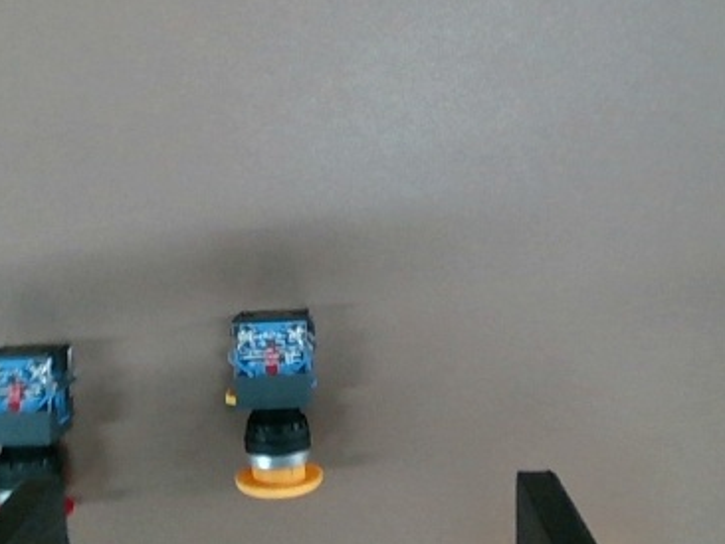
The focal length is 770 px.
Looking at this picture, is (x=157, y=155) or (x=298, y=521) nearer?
(x=157, y=155)

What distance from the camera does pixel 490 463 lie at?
1.233ft

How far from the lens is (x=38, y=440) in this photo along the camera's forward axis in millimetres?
340

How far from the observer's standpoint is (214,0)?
0.339 meters

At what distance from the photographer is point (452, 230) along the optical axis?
358 mm

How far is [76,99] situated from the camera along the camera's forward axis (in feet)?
1.128

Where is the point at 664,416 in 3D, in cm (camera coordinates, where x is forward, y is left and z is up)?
(37.4, -14.4, -6.8)

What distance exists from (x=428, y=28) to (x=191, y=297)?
166mm

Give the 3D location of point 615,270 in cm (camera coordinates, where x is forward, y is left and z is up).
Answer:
(36.3, -11.8, 0.1)

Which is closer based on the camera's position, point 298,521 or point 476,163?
point 476,163

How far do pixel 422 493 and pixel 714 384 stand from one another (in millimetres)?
148

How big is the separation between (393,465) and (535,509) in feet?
0.798

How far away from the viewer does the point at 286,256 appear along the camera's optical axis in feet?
1.175

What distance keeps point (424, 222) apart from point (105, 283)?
15.2 cm

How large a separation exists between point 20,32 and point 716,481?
15.37 inches

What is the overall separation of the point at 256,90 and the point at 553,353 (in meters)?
0.186

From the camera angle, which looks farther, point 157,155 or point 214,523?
point 214,523

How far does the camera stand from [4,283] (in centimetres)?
35.6

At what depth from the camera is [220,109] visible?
346mm

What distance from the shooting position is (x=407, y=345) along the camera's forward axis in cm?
36.6

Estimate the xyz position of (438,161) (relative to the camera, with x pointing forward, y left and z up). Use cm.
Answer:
(35.3, -3.5, 5.2)
